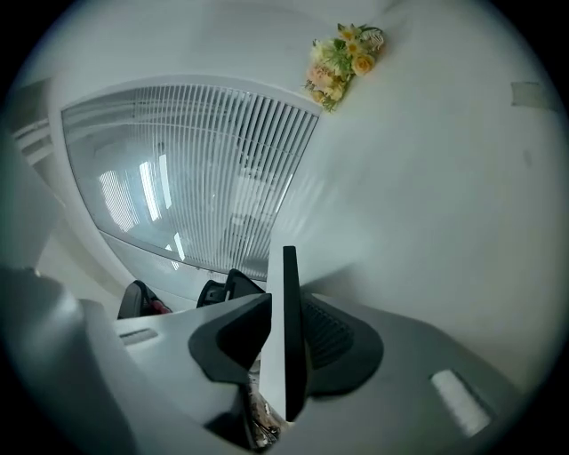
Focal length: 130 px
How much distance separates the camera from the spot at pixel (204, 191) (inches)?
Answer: Around 21.7 in.
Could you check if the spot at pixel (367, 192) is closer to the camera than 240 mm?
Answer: Yes.
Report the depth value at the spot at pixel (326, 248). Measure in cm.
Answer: Around 16.8 cm.
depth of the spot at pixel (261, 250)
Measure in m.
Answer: Around 0.817 m.
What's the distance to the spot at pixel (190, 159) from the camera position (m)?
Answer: Around 0.453 m.
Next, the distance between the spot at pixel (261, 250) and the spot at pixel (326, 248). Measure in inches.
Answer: Around 27.1 in.
